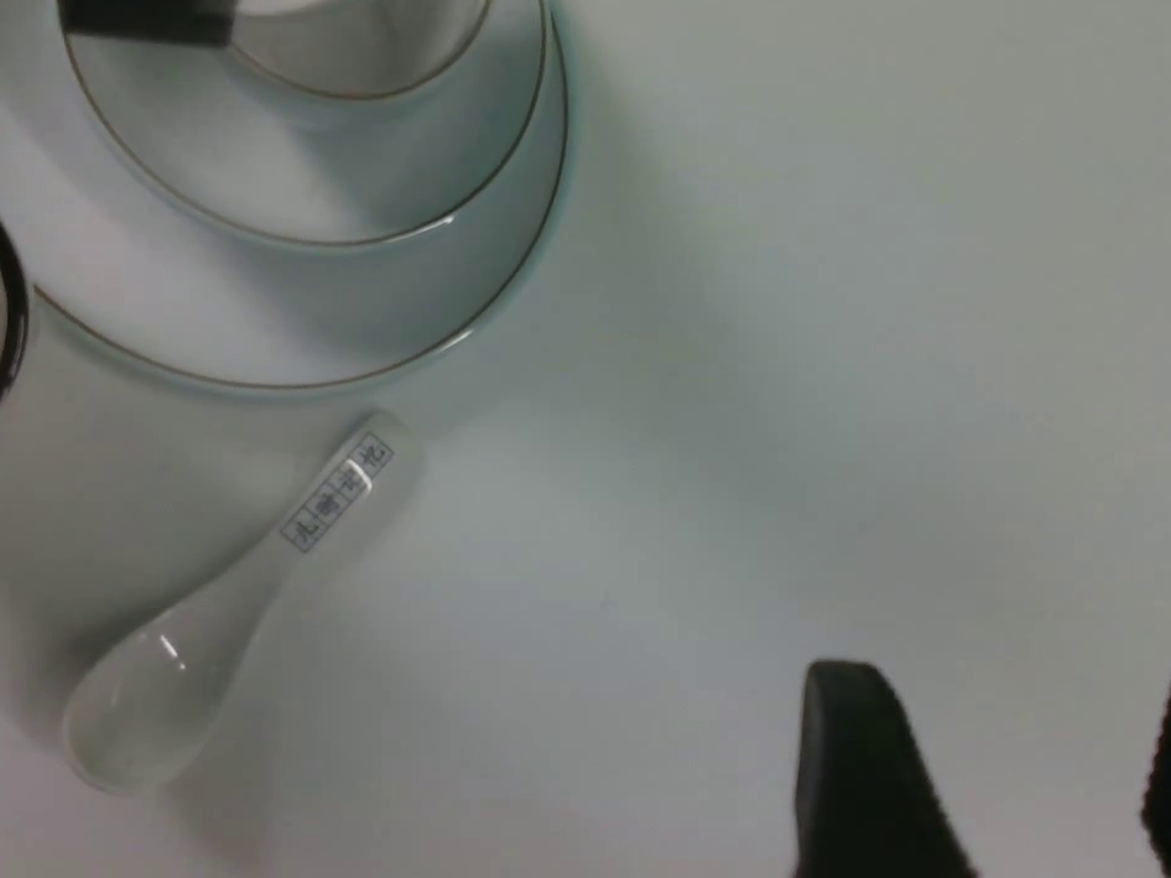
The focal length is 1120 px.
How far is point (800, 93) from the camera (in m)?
0.404
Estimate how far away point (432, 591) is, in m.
0.359
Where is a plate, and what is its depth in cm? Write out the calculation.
Position in the image: (321, 173)
Edge pixels: (118, 152), (536, 103)
Size in the image = sqrt((536 - 118)**2 + (152 - 103)**2) = 421 px
Actual size ~ 12.4 cm
Depth = focal length * actual size / size in the image = 1120 * 12.4 / 421 = 33.0 cm
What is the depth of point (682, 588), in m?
0.387
